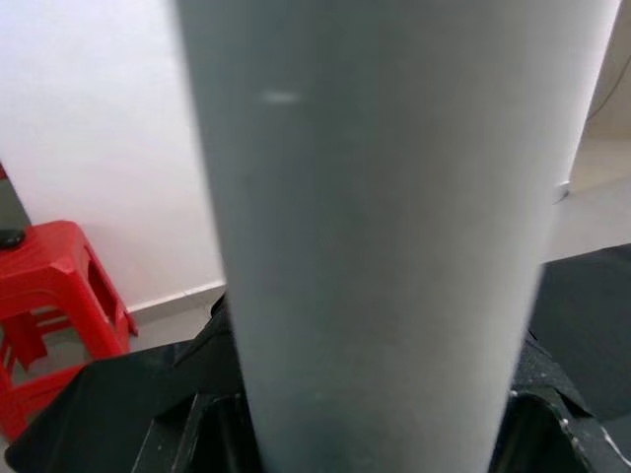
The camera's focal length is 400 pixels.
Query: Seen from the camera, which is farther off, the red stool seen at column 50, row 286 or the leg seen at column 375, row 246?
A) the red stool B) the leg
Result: A
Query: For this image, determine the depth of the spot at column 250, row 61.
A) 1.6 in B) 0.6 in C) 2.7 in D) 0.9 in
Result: A
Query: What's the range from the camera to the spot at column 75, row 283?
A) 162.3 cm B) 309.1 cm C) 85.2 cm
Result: C
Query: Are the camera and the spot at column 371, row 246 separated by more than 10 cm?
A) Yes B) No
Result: B
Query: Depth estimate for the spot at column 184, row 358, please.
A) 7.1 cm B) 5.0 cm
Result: A
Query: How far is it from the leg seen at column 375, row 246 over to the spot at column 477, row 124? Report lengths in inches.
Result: 0.7 in
